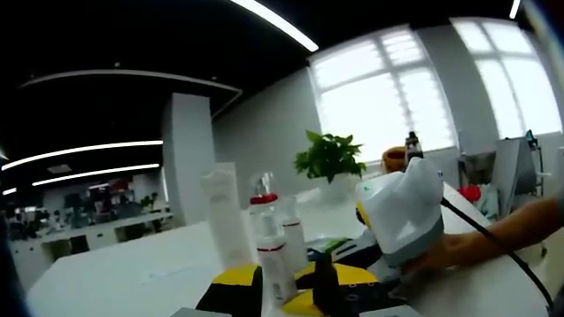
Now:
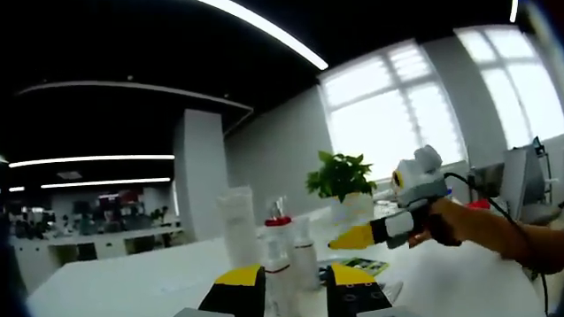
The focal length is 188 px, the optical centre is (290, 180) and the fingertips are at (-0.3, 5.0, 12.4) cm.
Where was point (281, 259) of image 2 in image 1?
[278, 236]
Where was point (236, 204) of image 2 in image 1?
[219, 182]
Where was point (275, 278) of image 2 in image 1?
[274, 257]
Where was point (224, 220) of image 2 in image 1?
[207, 198]
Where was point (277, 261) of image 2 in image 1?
[274, 238]
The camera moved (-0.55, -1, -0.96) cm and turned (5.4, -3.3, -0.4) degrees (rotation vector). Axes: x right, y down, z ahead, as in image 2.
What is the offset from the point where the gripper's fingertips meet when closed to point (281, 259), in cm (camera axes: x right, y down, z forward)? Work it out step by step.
Same point in image 1: (278, 236)
Lens distortion: small
With the camera's turn undone = (278, 236) rotated by (-5.4, 3.3, 0.4) degrees = (288, 256)
Parallax in x = 288 - 281 = 7 px, too small to triangulate
Estimated depth ≈ 20.1 cm
Right of the camera ≈ -1.1 cm
Down from the camera ≈ 9.0 cm
From the fingertips = (right, down, depth) - fingertips = (-1.1, 9.0, 20.1) - (-0.3, 5.0, 12.4) = (-0.8, 4.0, 7.7) cm
Is that point where the fingertips would close? no
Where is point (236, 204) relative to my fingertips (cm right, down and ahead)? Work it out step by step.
Same point in image 1: (219, 182)
Lens distortion: small
With the camera's turn undone = (219, 182) rotated by (-5.4, 3.3, 0.4) degrees = (231, 199)
Parallax in x = 231 - 236 = -5 px, too small to triangulate
Estimated depth ≈ 25.2 cm
Right of the camera ≈ -7.5 cm
Down from the camera ≈ 3.4 cm
From the fingertips = (right, down, depth) - fingertips = (-7.5, 3.4, 25.2) - (-0.3, 5.0, 12.4) = (-7.2, -1.6, 12.8) cm
Is that point where the fingertips would close? no
